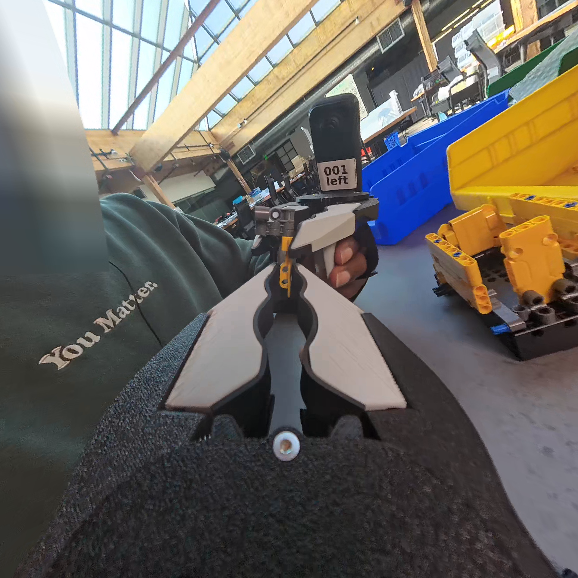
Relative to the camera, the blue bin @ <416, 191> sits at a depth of 38 centimetres.
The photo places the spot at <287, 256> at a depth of 14 centimetres.
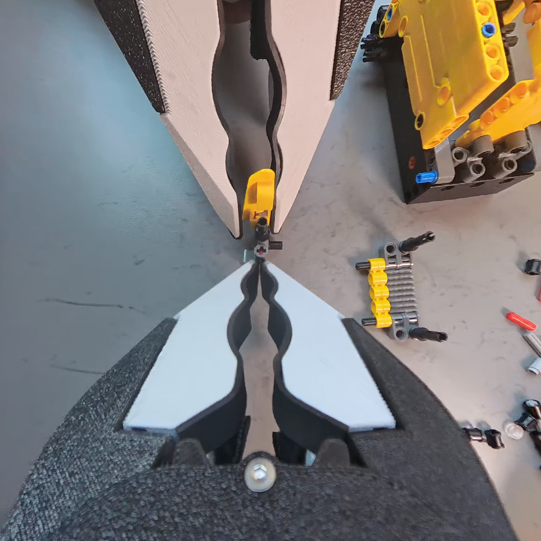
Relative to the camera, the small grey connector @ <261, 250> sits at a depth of 15 centimetres.
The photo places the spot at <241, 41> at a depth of 18 centimetres.
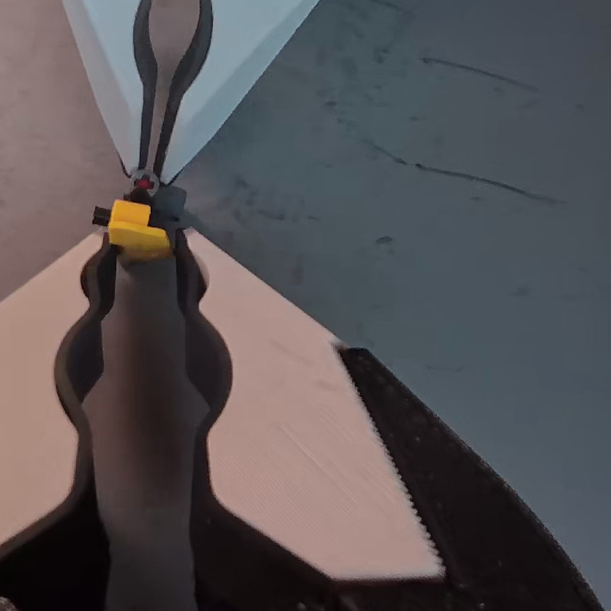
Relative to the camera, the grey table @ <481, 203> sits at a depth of 19 centimetres.
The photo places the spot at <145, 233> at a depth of 12 centimetres.
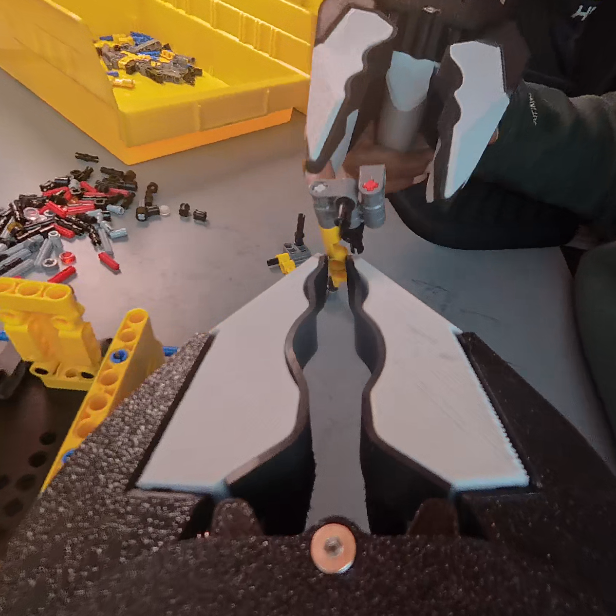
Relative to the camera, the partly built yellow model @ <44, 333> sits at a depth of 15 centimetres.
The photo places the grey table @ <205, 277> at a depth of 26 centimetres.
